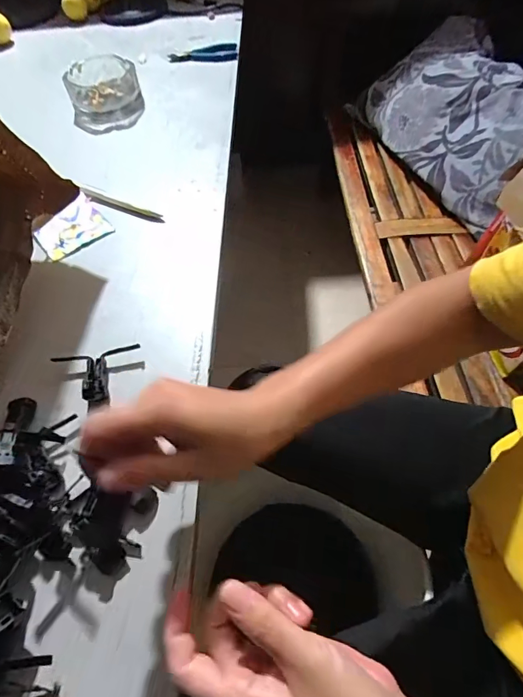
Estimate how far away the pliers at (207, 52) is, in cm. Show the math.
Edge pixels: (168, 59), (238, 50)
Real span across the view: about 13.0 cm
Apparent span = sqrt((238 - 168)^2 + (59 - 50)^2) = 71 px
Focal length: about 420 px
Distance from the camera = focal length * real span / apparent span = 420 * 13.0 / 71 = 76.9 cm
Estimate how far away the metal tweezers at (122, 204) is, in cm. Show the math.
Edge pixels: (80, 190), (164, 222)
Real span across the view: about 11.7 cm
Apparent span = sqrt((164 - 80)^2 + (222 - 190)^2) = 90 px
Distance from the camera = focal length * real span / apparent span = 420 * 11.7 / 90 = 54.6 cm
